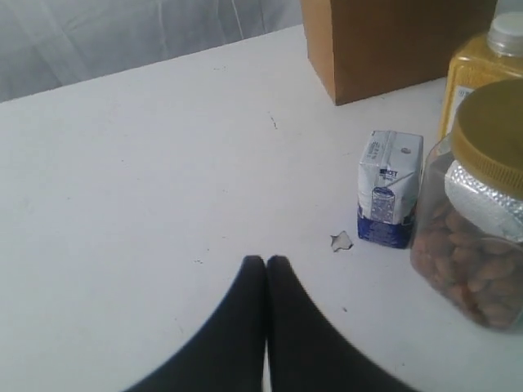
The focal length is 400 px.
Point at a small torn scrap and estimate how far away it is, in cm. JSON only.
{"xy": [341, 240], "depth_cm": 38.5}
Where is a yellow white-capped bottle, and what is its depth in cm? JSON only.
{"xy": [478, 73], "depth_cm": 34.5}
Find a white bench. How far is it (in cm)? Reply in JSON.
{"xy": [148, 163], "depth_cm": 51.5}
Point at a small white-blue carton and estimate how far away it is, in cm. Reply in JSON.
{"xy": [390, 190], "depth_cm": 32.1}
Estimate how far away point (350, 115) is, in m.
0.52
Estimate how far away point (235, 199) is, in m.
0.44
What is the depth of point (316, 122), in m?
0.52
